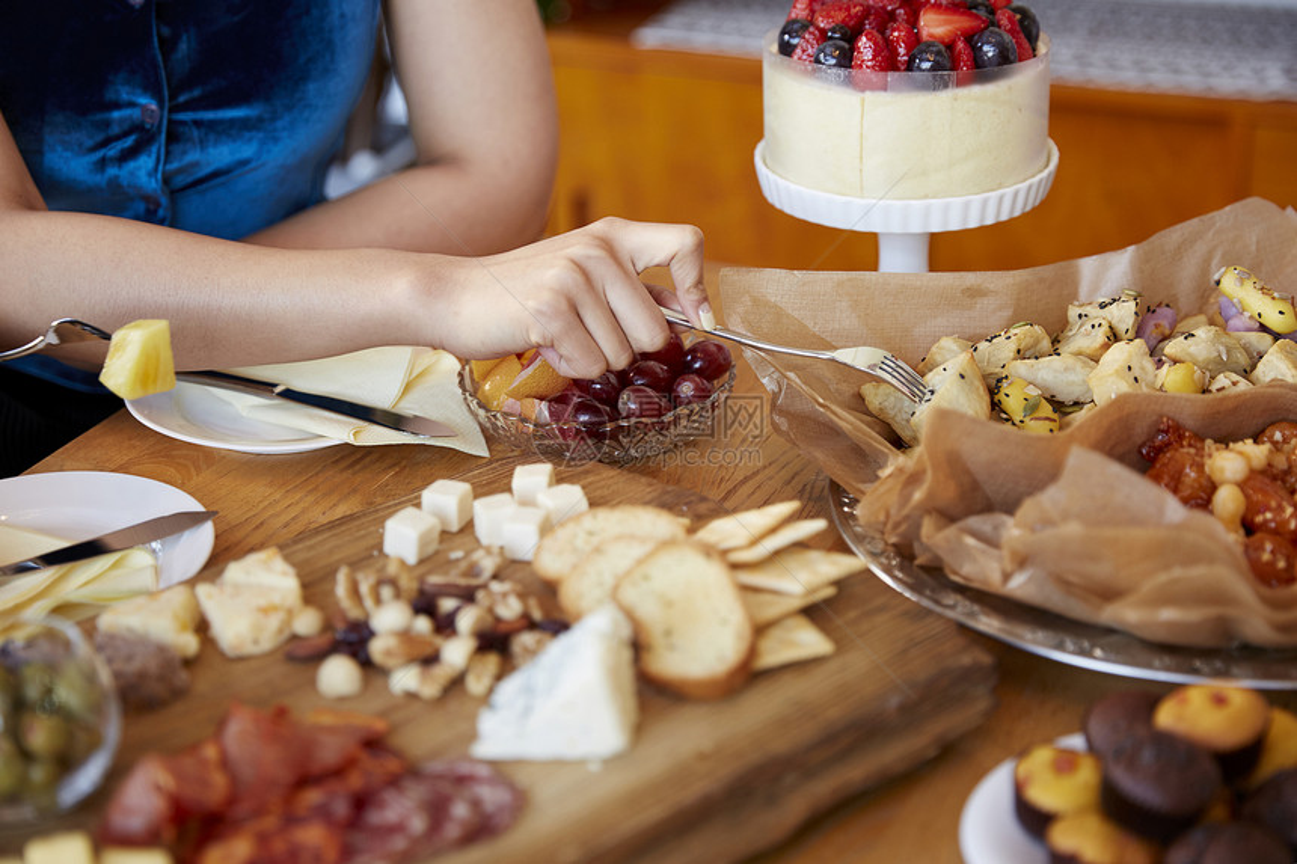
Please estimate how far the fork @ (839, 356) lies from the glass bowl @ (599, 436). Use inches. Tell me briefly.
Straight-line distance, the fork @ (839, 356) to the glass bowl @ (599, 436): 5.9 inches.
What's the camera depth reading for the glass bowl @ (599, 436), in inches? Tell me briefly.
The estimated depth of the glass bowl @ (599, 436) from the camera is 41.0 inches.
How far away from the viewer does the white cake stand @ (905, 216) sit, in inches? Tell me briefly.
Seen from the camera, the white cake stand @ (905, 216) lies at a depth of 45.1 inches.
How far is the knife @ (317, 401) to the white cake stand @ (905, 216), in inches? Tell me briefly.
The distance from the knife @ (317, 401) to the white cake stand @ (905, 216) is 15.6 inches.
